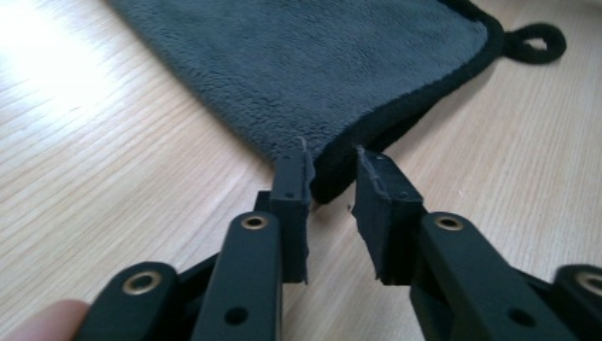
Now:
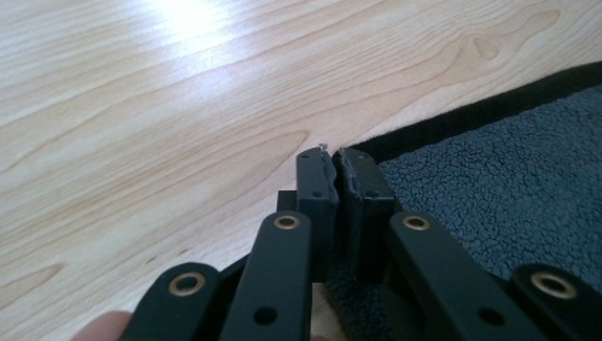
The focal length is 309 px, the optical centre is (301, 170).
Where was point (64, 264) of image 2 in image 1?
out of view
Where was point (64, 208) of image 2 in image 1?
out of view
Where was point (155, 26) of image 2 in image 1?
out of view
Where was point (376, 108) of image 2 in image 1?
out of view
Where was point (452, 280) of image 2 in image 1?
on the gripper
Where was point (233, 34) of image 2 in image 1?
out of view
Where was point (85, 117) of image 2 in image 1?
out of view
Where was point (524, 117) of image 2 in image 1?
out of view
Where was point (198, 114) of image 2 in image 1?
out of view
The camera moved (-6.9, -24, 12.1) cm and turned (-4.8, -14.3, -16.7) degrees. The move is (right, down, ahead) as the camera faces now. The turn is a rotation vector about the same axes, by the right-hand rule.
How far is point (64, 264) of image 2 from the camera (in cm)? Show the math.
Match in image 1: out of view, so can't triangulate
Estimated depth ≈ 10.3 cm
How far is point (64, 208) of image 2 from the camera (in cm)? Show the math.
Match in image 1: out of view, so can't triangulate
Estimated depth ≈ 11.2 cm
